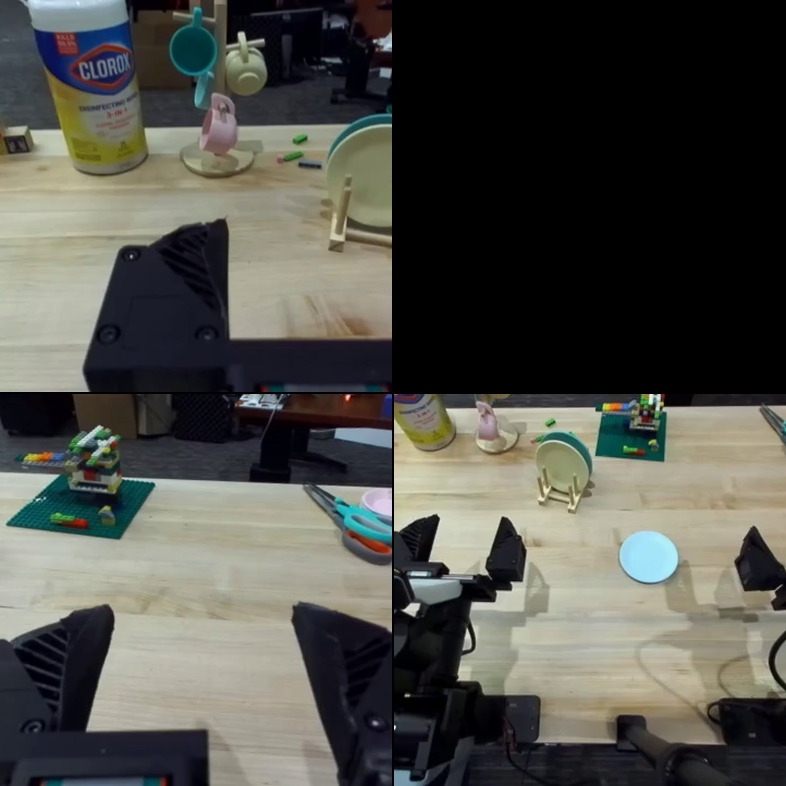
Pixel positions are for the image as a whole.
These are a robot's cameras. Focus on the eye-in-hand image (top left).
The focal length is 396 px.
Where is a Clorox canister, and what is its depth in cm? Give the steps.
Position in the image: (88, 84)
Endpoints: (50, 89), (137, 77)
Apparent size = sqrt((137 - 50)**2 + (89 - 77)**2) = 88 px
Physical size ~ 10.5 cm
Depth = focal length * physical size / apparent size = 396 * 10.5 / 88 = 47.2 cm
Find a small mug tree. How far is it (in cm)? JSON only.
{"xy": [220, 89], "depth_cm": 50.6}
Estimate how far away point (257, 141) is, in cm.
62.4
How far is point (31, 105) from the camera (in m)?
3.02
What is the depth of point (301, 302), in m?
0.37
